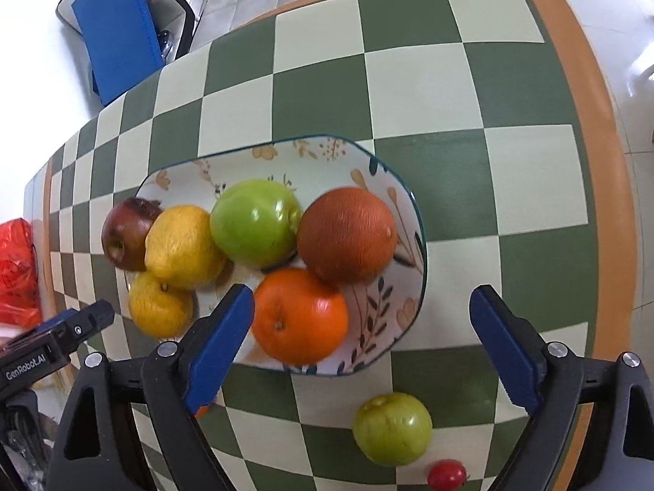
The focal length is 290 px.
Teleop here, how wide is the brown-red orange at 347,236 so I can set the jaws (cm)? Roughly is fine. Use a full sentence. A gripper closing on the brown-red orange at 347,236 needs an opening of about 5 centimeters.
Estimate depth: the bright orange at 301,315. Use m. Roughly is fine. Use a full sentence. From where the picture was taken, the bright orange at 301,315 is about 0.15 meters away.
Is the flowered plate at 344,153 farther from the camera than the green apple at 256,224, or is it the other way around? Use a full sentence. Of the flowered plate at 344,153 and the green apple at 256,224, the one sitting further away is the flowered plate.
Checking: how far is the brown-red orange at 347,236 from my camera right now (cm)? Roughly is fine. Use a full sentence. The distance between the lens and the brown-red orange at 347,236 is 14 centimeters.
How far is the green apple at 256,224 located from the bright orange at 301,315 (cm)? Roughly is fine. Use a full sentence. The real-world distance between the green apple at 256,224 and the bright orange at 301,315 is approximately 6 centimeters.
